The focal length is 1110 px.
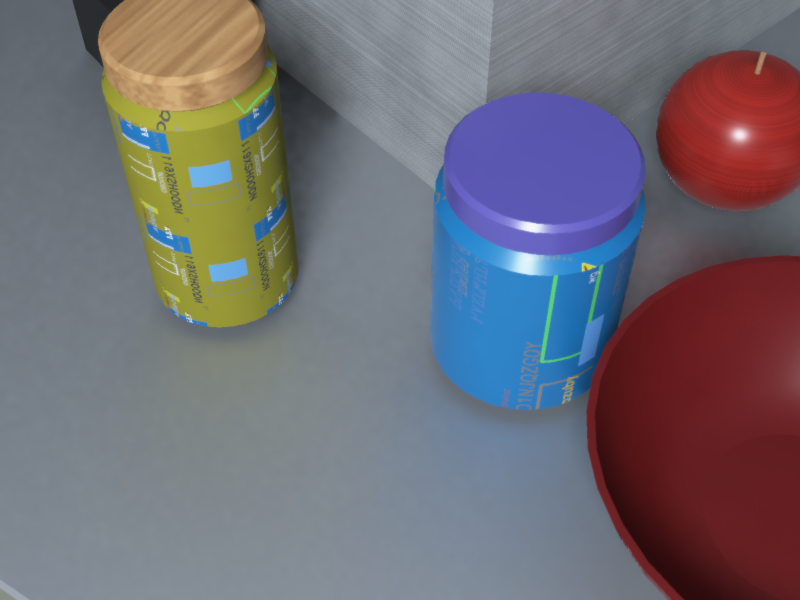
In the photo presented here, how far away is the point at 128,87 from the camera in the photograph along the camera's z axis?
1.237ft

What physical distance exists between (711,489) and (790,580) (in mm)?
43

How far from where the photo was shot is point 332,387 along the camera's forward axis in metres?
0.456

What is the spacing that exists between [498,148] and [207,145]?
102mm

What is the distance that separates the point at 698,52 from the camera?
1.851 ft

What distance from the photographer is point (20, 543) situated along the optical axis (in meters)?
0.412

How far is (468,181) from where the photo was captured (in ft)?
1.241

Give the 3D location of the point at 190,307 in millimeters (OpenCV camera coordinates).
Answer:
(-87, 3, 461)

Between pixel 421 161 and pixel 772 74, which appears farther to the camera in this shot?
pixel 421 161

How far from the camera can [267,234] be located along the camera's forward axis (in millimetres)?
439

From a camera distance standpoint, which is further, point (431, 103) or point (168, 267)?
point (431, 103)

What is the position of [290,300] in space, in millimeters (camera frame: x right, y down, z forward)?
(-48, 0, 485)

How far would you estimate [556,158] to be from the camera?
0.385 meters

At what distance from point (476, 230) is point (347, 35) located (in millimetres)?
175

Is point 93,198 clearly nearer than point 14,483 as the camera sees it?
No

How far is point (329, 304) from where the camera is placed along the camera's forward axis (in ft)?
1.586

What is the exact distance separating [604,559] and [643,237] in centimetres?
16.4
